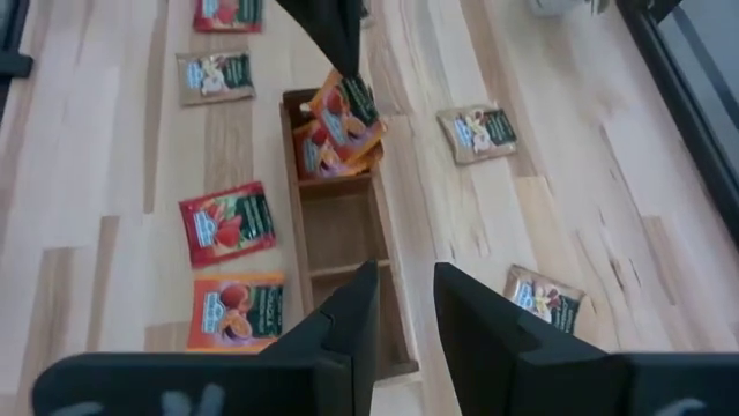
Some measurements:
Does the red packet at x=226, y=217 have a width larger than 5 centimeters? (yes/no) yes
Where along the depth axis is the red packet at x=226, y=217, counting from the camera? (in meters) 0.342 meters
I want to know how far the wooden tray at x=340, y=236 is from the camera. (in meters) 0.347 meters
